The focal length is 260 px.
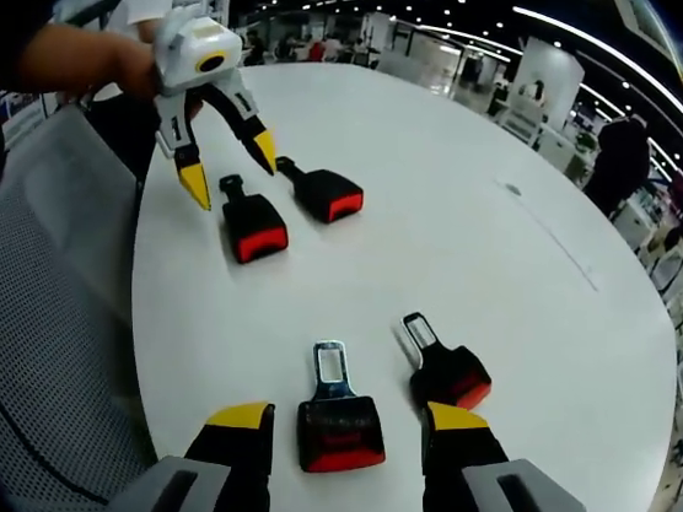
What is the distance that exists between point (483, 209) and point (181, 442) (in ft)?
1.490

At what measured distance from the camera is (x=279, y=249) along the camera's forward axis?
23.9 centimetres

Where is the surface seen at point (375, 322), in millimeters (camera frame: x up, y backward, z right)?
(-54, -209, 28)

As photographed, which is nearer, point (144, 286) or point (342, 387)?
point (342, 387)

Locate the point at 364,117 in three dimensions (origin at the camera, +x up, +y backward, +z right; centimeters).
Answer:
(33.0, -55.5, 5.4)

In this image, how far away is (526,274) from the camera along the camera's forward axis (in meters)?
0.277

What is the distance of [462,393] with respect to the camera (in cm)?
14.4

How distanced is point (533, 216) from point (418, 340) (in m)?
0.382

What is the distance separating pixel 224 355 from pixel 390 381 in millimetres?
127

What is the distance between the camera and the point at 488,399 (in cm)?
17.0

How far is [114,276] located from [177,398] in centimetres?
15.9

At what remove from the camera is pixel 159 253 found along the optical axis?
0.747 ft

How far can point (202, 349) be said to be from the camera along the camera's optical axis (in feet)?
0.566

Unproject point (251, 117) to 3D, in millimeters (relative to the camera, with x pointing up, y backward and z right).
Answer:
(141, -225, -89)

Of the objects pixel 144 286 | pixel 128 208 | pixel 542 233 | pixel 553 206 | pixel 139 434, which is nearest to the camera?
pixel 139 434

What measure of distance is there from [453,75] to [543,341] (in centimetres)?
553.0

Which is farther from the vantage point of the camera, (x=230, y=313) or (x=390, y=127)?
(x=390, y=127)

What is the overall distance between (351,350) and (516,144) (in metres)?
0.969

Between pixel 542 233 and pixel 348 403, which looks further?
pixel 542 233

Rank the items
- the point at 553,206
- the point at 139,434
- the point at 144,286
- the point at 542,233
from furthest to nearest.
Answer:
the point at 553,206, the point at 542,233, the point at 144,286, the point at 139,434

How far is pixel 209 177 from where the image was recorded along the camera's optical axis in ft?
1.066

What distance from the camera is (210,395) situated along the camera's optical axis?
150 millimetres

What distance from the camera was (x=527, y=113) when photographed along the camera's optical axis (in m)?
1.881
